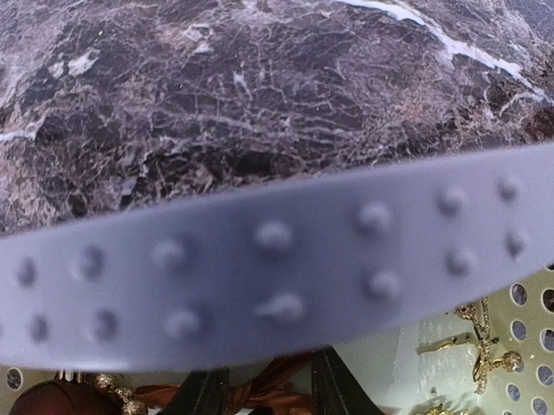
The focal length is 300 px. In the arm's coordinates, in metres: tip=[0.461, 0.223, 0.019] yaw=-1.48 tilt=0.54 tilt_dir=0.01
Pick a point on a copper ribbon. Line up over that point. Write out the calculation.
Copper ribbon: at (268, 391)
Going straight down, the gripper lands at: (270, 358)
Error right in the picture ~ -0.001 m
Error up in the picture ~ -0.014 m
Picture right, in the arm's axes = (cos(yaw), sin(yaw)) = (cos(-1.48), sin(-1.48)) = (0.091, -0.996)
Picture up, in the arm's axes = (-sin(yaw), cos(yaw)) = (0.996, 0.091)
Move = error right * picture right + error up * picture up = -0.001 * (0.091, -0.996) + (-0.014) * (0.996, 0.091) = (-0.014, 0.000) m
Target = tip + move = (0.461, 0.223) + (-0.014, 0.000) = (0.447, 0.223) m
Distance to move = sqrt((-0.014)**2 + 0.000**2) = 0.014 m
Already lined up (within 0.02 m)? 0.014 < 0.02, so yes
